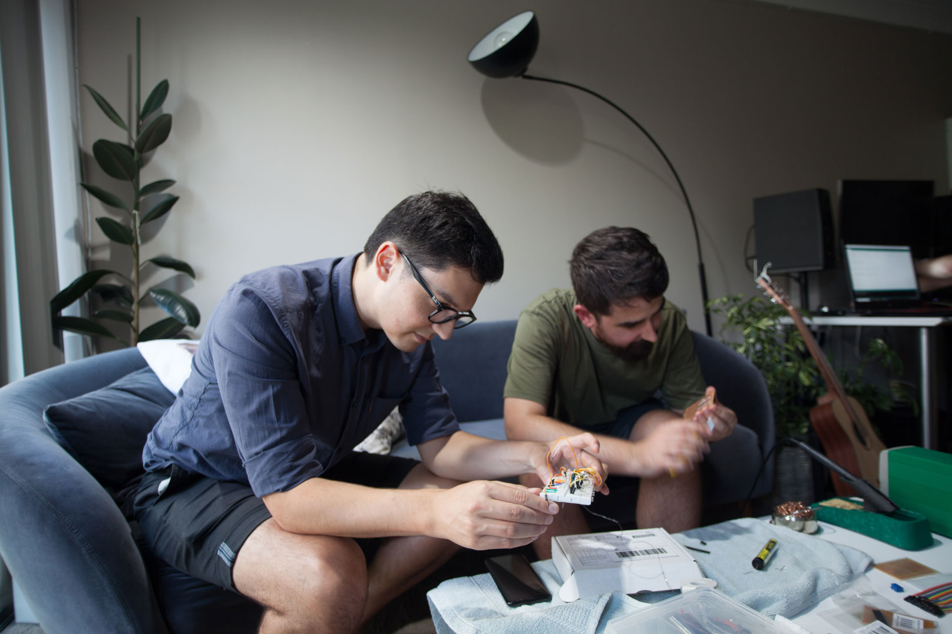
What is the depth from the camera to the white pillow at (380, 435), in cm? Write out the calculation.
Edge pixels: (355, 451), (398, 408)
Physical size across the view ~ 21.6 cm
Apparent size = sqrt((398 - 355)**2 + (451 - 408)**2) = 61 px
Focal length ~ 510 px
Depth = focal length * physical size / apparent size = 510 * 21.6 / 61 = 180.6 cm
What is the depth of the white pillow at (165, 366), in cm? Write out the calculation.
Edge pixels: (136, 345), (197, 345)
Physical size across the view ~ 18.2 cm
Apparent size = 197 - 136 = 61 px
Depth = focal length * physical size / apparent size = 510 * 18.2 / 61 = 152.2 cm
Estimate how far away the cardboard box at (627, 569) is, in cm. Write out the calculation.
Edge pixels: (557, 570), (691, 555)
Physical size across the view ~ 25.1 cm
Apparent size = sqrt((691 - 557)**2 + (570 - 555)**2) = 135 px
Depth = focal length * physical size / apparent size = 510 * 25.1 / 135 = 94.8 cm
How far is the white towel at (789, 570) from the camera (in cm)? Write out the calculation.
Edge pixels: (672, 535), (840, 586)
Physical size across the view ~ 34.3 cm
Apparent size = sqrt((840 - 672)**2 + (586 - 535)**2) = 176 px
Depth = focal length * physical size / apparent size = 510 * 34.3 / 176 = 99.4 cm
